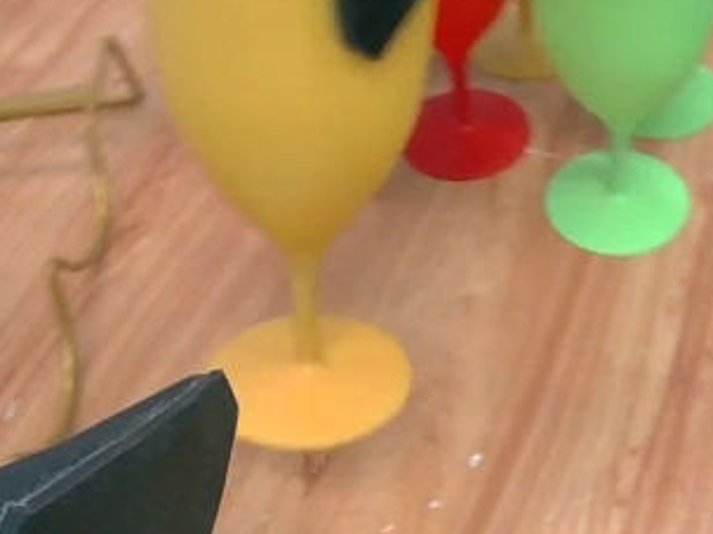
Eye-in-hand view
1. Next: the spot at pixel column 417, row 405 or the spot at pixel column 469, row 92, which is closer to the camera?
the spot at pixel column 417, row 405
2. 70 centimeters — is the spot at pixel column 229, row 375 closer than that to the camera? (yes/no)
yes
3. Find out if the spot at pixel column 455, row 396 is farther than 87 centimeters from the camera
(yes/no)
no
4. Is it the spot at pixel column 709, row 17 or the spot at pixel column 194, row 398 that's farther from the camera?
the spot at pixel column 709, row 17
